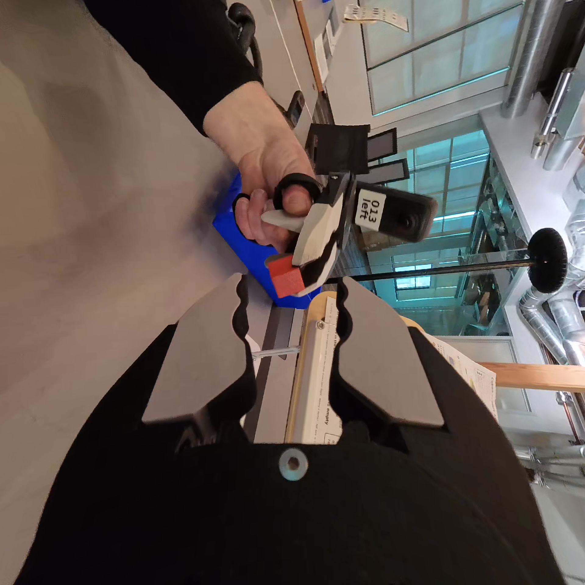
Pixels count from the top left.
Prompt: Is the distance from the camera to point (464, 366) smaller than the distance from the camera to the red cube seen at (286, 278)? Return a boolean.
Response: False

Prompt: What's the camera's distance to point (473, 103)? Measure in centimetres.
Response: Roughly 409.3 cm.

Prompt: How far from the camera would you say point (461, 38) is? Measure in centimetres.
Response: Roughly 366.1 cm.

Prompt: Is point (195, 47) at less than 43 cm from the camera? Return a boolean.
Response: True

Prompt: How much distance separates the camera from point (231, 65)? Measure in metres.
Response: Roughly 0.228 m.

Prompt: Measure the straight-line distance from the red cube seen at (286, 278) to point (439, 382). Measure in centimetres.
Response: Roughly 10.8 cm.

